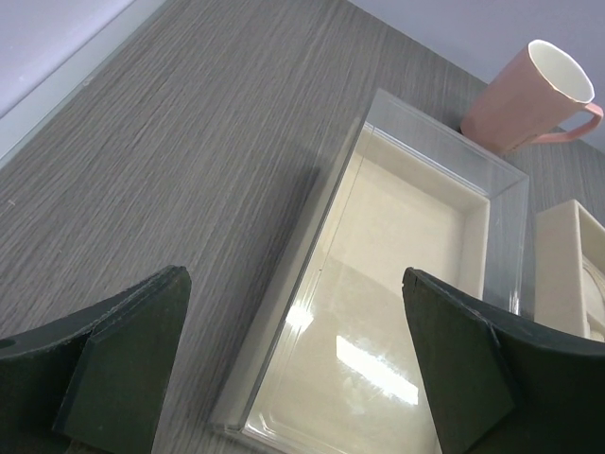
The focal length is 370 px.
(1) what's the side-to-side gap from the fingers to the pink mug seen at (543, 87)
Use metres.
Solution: Right by 0.232 m.
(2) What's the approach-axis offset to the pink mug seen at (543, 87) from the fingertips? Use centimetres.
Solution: 24.1 cm.
